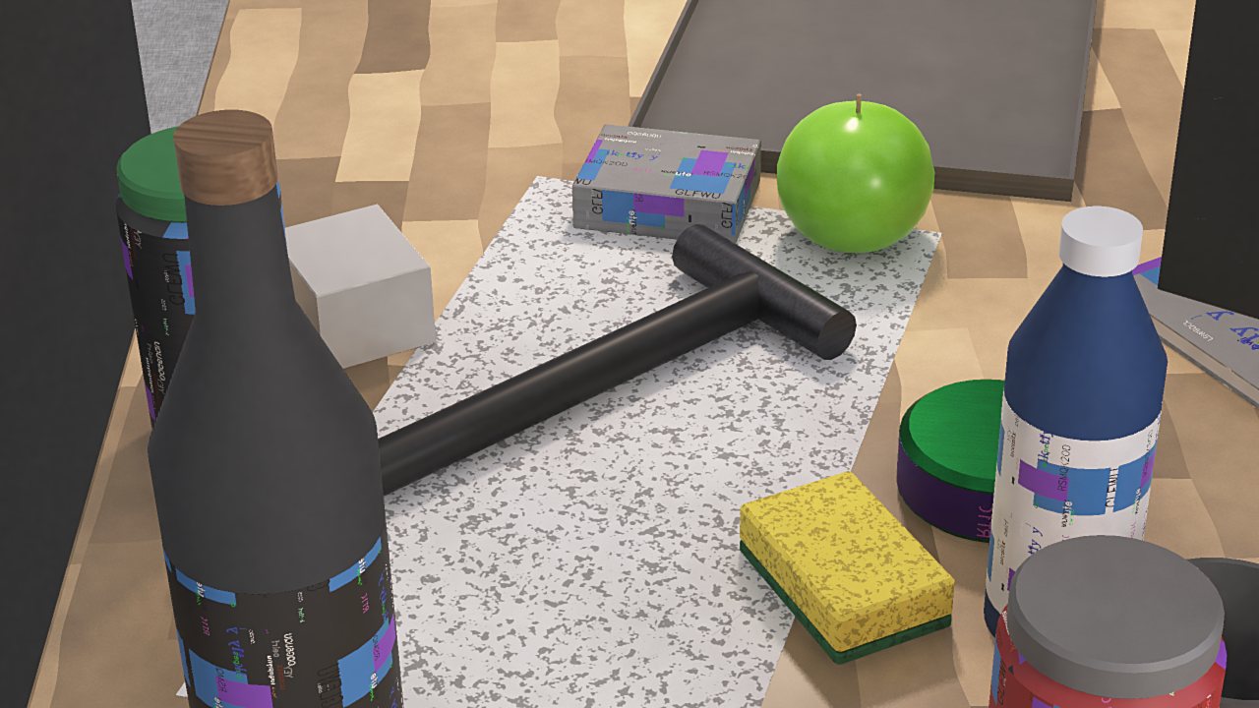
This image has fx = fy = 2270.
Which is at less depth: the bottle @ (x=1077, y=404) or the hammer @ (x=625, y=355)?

The bottle is closest.

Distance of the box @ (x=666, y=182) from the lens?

It's roughly 121.8 centimeters from the lens.

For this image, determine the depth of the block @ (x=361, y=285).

Looks like 110.3 centimeters.

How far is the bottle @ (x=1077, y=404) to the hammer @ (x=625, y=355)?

Roughly 28.8 centimeters in a straight line.

